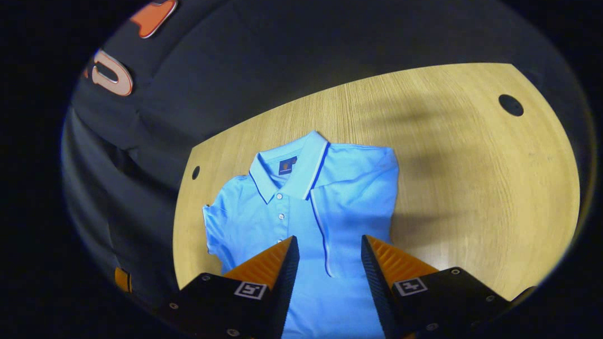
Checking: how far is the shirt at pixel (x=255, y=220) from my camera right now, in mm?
290

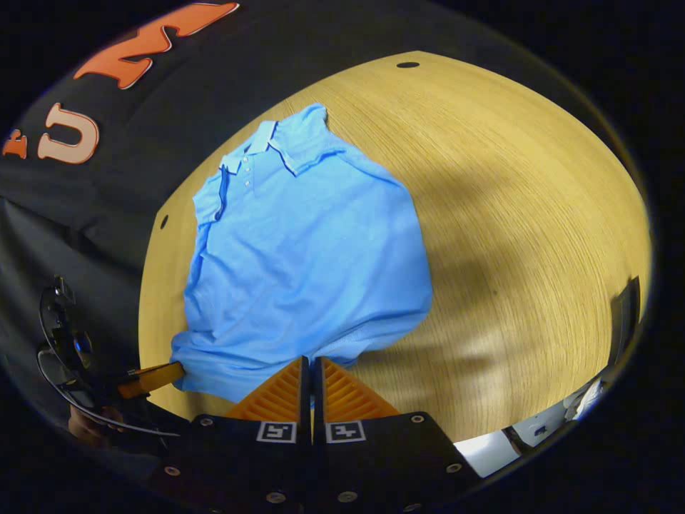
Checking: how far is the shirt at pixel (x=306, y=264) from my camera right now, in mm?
208

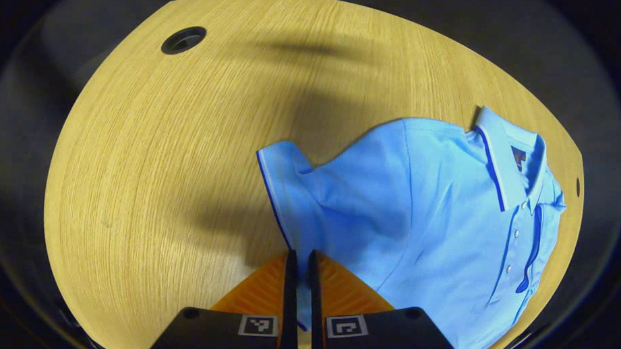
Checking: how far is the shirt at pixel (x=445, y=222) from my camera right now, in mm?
152

